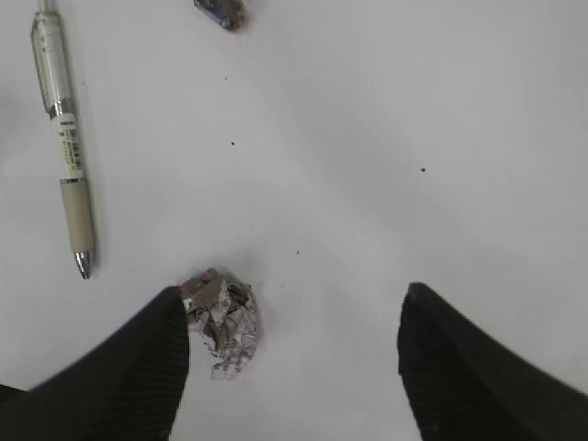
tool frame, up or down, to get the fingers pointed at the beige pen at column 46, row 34 up
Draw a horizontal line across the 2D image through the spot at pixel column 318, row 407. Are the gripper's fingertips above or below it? above
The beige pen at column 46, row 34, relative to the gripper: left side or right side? left
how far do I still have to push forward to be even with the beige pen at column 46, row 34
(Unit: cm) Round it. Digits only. 15
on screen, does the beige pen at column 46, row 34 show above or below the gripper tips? above
